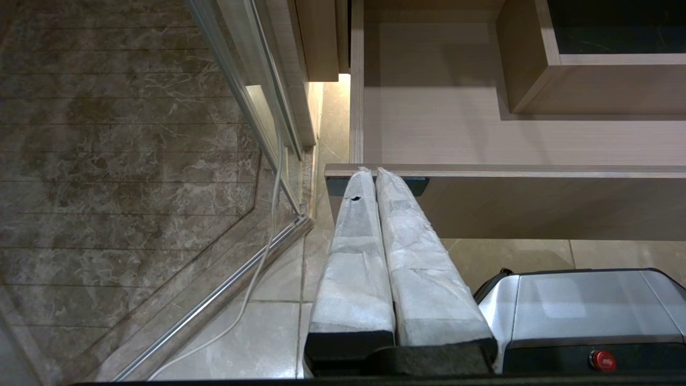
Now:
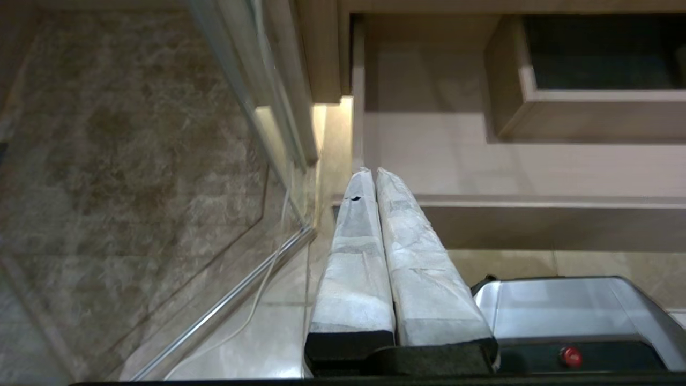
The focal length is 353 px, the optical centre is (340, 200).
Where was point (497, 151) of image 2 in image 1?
[513, 127]
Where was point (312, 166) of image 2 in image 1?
[308, 152]
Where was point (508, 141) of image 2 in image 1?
[526, 118]
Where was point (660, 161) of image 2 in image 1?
out of view
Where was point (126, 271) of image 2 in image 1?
[105, 266]
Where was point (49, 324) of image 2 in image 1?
[19, 324]
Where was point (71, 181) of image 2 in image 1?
[48, 170]
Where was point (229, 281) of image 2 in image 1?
[217, 277]
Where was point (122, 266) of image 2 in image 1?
[101, 261]
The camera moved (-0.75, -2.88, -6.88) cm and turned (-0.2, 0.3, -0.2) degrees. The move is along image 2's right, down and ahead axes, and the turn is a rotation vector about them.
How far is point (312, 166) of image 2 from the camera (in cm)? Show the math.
In image 1: (308, 152)
Lens distortion: small
Corrected for the turn = (308, 152) rotated by (0.2, -0.3, 0.2) degrees = (306, 151)
Disparity in y = 151 - 166 = -15 px
Pixels from centre = 151 - 200 = -49 px
Depth = (focal length · move down - pixels from centre · move ahead) / disparity = (353 · (-2.88) - (-49) · (-6.88)) / (-15) = (-1016.64 - 337.12) / (-15) = -1353.76 / (-15) = 90.3 cm
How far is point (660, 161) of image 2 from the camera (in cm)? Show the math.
In image 1: out of view, so can't triangulate
Depth ≈ 63.7 cm
